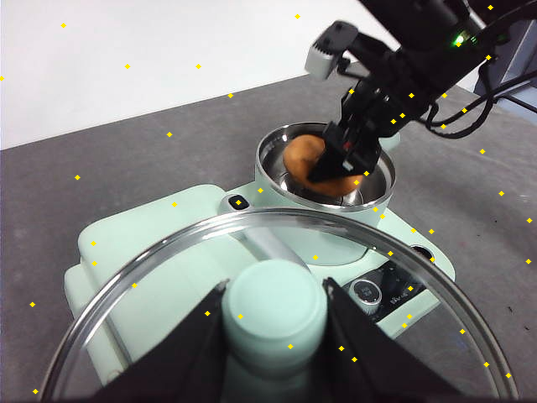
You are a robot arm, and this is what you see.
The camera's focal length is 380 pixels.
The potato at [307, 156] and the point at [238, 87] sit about 17 inches from each other.
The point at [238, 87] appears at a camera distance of 32 inches.
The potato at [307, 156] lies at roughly 17 inches from the camera.
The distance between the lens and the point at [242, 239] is 15 inches.
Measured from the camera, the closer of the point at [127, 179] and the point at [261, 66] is the point at [127, 179].
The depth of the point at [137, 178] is 23 inches.
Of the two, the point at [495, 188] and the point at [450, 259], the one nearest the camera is the point at [450, 259].
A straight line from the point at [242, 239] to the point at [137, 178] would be 11 inches long.
